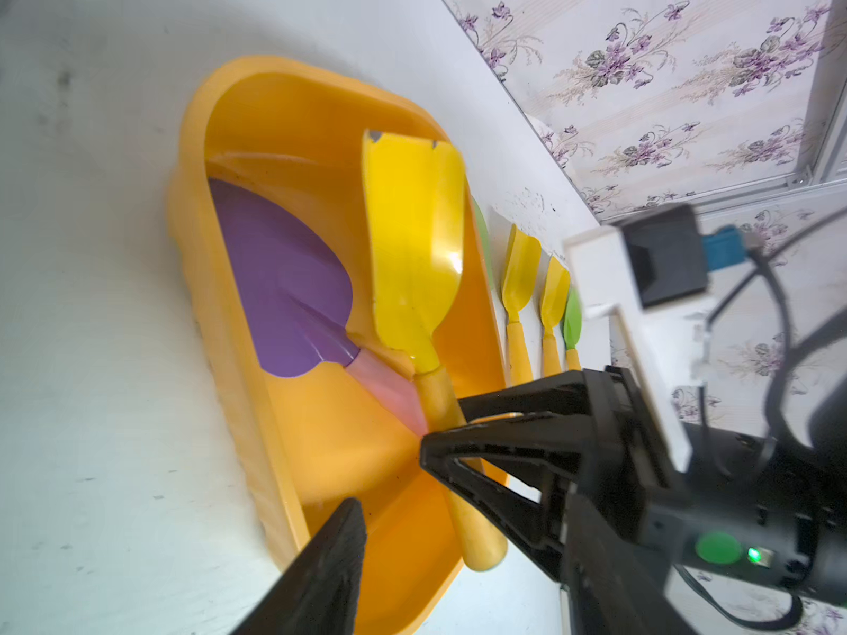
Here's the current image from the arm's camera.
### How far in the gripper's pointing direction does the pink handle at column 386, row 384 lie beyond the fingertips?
Roughly 11.4 cm ahead of the tips.

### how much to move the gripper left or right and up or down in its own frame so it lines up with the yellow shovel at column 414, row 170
It's 2.3 cm to the left and 7.2 cm up.

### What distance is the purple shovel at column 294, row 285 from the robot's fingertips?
About 15.3 cm from the purple shovel at column 294, row 285.

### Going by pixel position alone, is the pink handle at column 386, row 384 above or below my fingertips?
The pink handle at column 386, row 384 appears above the fingertips in the image.

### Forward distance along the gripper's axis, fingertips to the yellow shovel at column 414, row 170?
8.5 cm in the pointing direction.

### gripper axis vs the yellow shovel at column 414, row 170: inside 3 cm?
nope

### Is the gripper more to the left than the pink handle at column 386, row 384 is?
nope

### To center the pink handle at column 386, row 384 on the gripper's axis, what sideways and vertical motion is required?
The in-plane displacement from the gripper axis to the pink handle at column 386, row 384 amounts to 5.3 cm to the left and 4.7 cm down.

